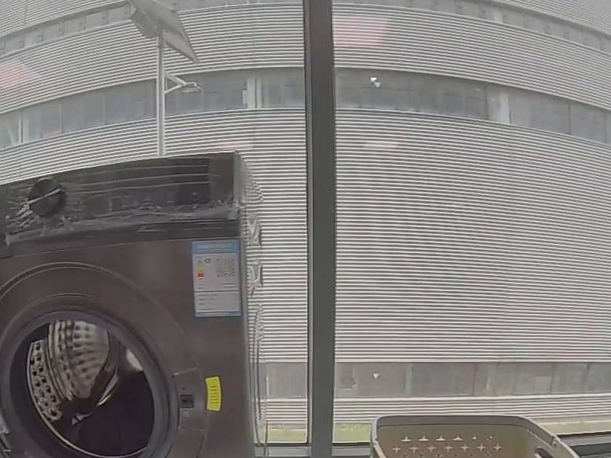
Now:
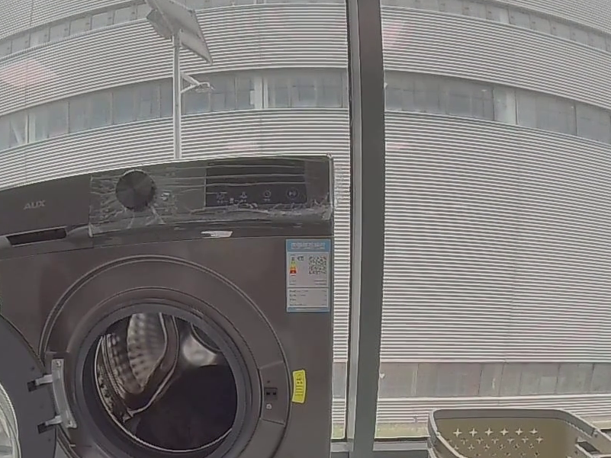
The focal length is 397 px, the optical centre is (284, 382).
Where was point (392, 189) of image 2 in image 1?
[348, 185]
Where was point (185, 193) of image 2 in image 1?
[93, 198]
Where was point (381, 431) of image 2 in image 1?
[346, 435]
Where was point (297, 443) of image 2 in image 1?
[218, 451]
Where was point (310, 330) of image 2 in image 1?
[221, 335]
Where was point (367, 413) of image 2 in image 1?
[324, 418]
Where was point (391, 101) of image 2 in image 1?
[346, 95]
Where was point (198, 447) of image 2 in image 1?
[127, 454]
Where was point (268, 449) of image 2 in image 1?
out of view
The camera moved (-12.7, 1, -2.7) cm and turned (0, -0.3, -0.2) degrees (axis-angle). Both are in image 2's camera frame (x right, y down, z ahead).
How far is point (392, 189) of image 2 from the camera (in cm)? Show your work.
Match in image 1: (348, 185)
Lens distortion: too large to triangulate
Depth ≈ 106.7 cm
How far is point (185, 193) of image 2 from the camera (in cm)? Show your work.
Match in image 1: (93, 198)
Lens distortion: too large to triangulate
Depth ≈ 53.8 cm
